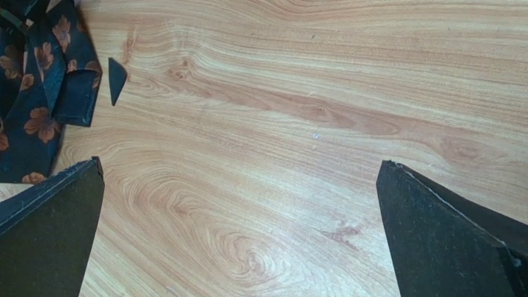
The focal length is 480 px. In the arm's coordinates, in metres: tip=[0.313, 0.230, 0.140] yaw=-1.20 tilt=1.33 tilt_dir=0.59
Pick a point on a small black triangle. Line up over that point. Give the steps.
Small black triangle: pixel (115, 69)
Spot straight below the gripper: (407, 221)
Error right in the image ≈ -0.265 m
Error up in the image ≈ 0.171 m
Image right, in the arm's axes = (cos(yaw), sin(yaw)) = (cos(-1.20), sin(-1.20)) = (0.362, -0.932)
Image up, in the arm's axes = (-sin(yaw), cos(yaw)) = (0.932, 0.362)
Move = error right × image right + error up × image up = -0.265 × (0.362, -0.932) + 0.171 × (0.932, 0.362) = (0.063, 0.309) m
Goal = tip + move = (0.313, 0.230) + (0.063, 0.309) = (0.376, 0.539) m
Length of the move = √(0.063² + 0.309²) = 0.315 m
Lined up already (within 0.02 m)? 0.315 ≥ 0.02, so no
